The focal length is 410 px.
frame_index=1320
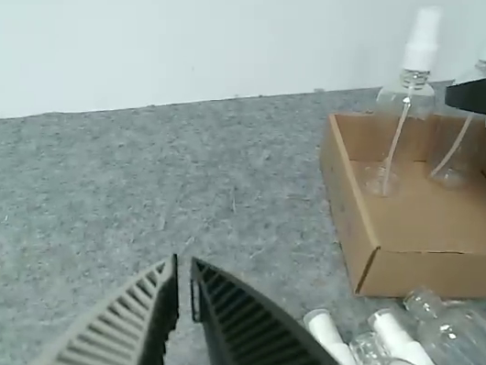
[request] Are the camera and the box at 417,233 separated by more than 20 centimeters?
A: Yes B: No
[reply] A
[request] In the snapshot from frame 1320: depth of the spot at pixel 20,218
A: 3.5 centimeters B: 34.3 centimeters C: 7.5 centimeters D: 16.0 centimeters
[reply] B
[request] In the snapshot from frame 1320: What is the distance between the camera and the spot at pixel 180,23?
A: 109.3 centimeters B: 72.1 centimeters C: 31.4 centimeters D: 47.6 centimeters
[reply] D
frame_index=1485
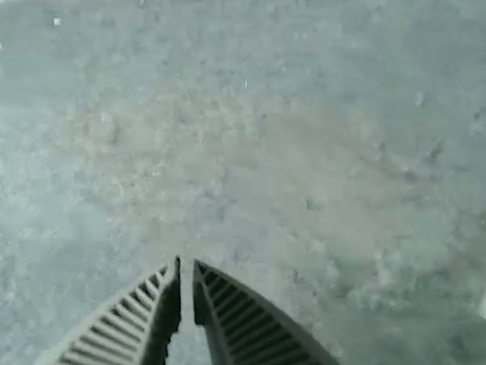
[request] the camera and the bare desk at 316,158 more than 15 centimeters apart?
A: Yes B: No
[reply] A
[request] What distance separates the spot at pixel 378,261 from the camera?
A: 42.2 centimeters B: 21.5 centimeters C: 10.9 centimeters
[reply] B
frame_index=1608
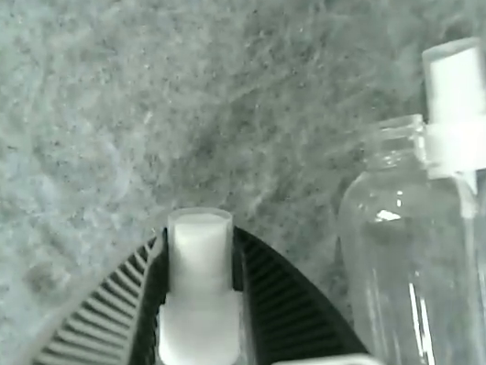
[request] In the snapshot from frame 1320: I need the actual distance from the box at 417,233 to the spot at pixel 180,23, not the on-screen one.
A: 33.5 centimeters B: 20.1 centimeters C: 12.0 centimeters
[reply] A
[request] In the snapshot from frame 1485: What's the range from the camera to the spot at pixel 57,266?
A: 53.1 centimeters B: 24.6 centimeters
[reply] B
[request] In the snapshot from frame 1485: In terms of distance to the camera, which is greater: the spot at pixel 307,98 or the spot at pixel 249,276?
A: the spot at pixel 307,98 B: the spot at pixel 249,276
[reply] A
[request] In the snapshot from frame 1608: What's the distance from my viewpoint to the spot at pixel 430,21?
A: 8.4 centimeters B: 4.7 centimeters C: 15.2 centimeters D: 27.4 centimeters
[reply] C
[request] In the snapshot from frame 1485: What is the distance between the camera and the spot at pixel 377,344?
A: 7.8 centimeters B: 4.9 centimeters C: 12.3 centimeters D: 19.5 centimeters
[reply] D
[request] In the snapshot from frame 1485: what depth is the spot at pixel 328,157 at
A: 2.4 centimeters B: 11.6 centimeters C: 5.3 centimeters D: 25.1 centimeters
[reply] D
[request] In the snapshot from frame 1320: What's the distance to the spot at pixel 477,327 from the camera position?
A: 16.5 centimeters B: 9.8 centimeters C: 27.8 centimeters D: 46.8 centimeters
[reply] C
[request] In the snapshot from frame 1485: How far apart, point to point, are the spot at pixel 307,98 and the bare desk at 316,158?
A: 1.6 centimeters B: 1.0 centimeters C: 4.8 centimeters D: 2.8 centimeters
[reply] C
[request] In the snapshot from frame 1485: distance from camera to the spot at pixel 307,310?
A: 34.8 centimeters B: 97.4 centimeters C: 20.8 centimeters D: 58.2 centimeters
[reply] C
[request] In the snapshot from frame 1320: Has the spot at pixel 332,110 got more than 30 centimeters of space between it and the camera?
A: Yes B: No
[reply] A
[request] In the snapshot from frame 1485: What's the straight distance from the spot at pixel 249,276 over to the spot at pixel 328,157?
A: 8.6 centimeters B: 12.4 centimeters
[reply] A
